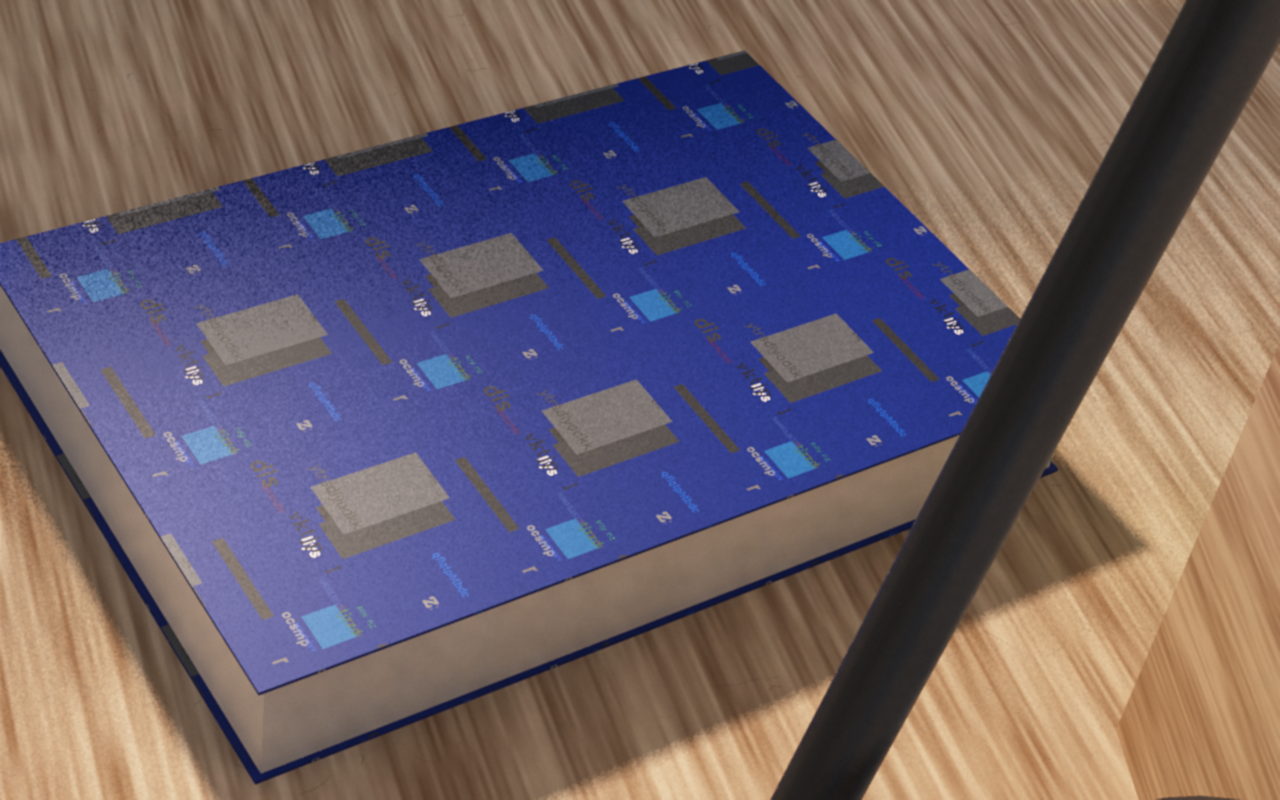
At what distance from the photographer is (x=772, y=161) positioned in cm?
63.5

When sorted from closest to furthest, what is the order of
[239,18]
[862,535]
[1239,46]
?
[1239,46], [862,535], [239,18]

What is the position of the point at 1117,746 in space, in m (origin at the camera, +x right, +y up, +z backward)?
(0.109, -0.079, -0.540)

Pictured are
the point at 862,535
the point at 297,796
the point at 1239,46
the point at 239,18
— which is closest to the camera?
the point at 1239,46

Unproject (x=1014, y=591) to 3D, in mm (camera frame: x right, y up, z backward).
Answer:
(90, -46, -571)

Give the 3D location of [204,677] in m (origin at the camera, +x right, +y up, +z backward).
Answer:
(-0.095, -0.060, -0.516)

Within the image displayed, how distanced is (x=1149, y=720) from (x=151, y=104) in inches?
12.83

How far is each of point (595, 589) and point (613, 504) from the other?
20mm

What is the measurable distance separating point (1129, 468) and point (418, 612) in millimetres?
206

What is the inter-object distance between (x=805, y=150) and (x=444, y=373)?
13.8cm

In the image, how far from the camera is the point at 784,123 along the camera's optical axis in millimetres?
648

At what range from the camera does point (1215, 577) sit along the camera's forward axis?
49.1 cm

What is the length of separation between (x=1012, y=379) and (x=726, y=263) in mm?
299

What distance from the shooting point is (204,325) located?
557 millimetres

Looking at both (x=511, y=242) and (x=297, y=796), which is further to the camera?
(x=511, y=242)

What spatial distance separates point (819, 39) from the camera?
28.95 inches

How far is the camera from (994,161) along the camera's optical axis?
70.0cm

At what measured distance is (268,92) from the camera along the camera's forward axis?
0.678m

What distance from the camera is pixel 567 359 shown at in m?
0.566

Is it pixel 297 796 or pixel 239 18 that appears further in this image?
pixel 239 18

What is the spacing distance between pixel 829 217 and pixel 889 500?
88 millimetres

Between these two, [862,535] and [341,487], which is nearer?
[341,487]

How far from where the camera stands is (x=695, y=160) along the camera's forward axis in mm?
630
